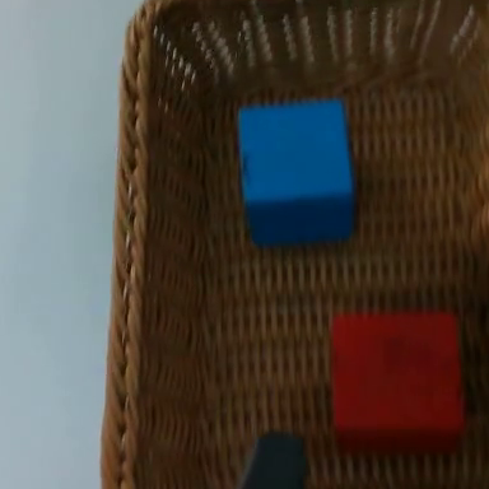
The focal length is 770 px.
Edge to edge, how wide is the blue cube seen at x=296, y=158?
4.8 cm

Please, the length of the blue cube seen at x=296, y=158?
6.7 cm

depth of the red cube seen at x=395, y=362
30.3 cm

